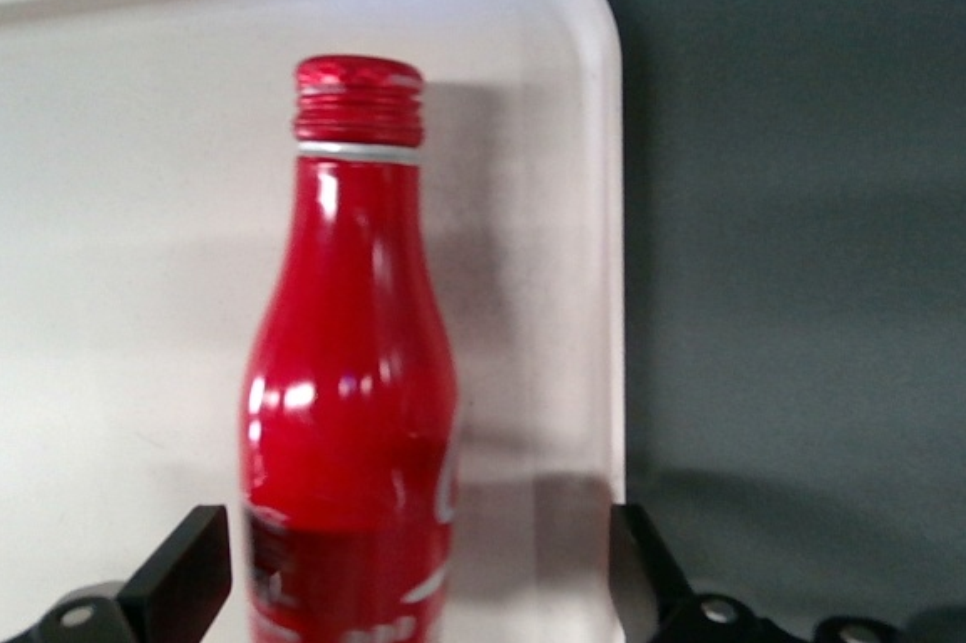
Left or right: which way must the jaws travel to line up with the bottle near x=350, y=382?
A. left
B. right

A

